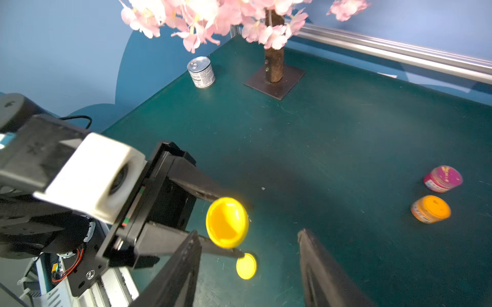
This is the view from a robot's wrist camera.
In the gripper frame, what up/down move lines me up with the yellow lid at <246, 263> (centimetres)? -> 20.5 centimetres down
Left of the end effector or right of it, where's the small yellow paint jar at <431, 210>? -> right
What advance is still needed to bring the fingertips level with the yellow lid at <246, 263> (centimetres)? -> about 11.0 centimetres
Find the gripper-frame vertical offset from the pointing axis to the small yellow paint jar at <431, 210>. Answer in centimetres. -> 12.1 centimetres down
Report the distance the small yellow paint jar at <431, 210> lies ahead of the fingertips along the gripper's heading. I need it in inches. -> about 5.5 inches
